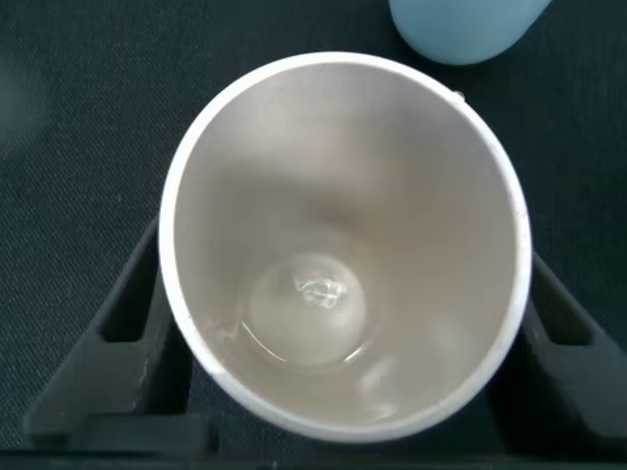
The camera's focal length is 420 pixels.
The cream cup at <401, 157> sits 10.4 cm from the camera.
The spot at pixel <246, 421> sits 16.5 cm from the camera.
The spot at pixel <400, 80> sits 8.7 cm from the camera.
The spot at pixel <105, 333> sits 7.7 cm from the camera.
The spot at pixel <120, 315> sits 8.2 cm from the camera.
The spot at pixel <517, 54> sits 21.3 cm from the camera.
